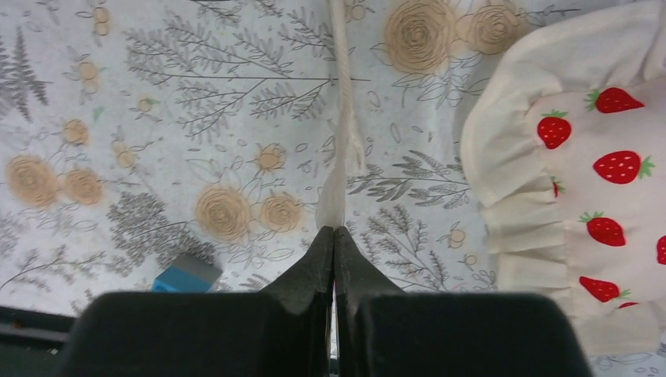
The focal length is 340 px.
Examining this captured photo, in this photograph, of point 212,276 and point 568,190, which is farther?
point 212,276

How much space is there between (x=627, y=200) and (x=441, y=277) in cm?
11.4

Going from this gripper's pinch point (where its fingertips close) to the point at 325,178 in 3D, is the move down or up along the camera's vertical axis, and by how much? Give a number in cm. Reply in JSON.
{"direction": "up", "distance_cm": 2.7}

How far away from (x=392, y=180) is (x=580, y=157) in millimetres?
101

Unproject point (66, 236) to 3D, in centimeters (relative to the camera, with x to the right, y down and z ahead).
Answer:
(-20.8, 3.4, 25.8)

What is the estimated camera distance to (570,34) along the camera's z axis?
16.0 cm

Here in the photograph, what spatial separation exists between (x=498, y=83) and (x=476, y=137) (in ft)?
0.108

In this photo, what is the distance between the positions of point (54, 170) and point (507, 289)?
0.322 m

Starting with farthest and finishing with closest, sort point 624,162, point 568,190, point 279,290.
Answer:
point 568,190 > point 624,162 > point 279,290

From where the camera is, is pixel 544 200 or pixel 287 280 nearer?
pixel 287 280

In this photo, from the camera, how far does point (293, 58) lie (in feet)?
0.676

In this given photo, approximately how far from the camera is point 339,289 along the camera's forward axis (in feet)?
0.267

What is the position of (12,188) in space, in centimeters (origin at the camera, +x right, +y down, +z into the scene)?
(-24.2, -0.3, 25.1)

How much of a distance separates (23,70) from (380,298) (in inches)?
11.88

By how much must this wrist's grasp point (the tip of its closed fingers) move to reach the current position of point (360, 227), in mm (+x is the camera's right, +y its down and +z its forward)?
(17, 5, 82)

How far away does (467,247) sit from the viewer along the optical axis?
0.227 m

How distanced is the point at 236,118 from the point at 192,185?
58 millimetres

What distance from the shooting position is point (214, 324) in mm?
32

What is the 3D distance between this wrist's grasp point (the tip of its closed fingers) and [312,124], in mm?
91

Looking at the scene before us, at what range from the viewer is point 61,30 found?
8.48 inches

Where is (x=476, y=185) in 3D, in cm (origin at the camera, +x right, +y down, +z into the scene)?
(8.0, -0.4, 19.4)

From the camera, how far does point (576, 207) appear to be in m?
0.178

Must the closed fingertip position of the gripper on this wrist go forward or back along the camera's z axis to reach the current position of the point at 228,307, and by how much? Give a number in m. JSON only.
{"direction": "back", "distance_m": 0.117}

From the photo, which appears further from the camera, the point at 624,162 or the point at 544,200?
the point at 544,200

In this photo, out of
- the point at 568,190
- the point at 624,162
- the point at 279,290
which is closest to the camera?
the point at 279,290

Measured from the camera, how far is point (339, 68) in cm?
20.2

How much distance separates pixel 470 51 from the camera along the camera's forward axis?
7.67 inches
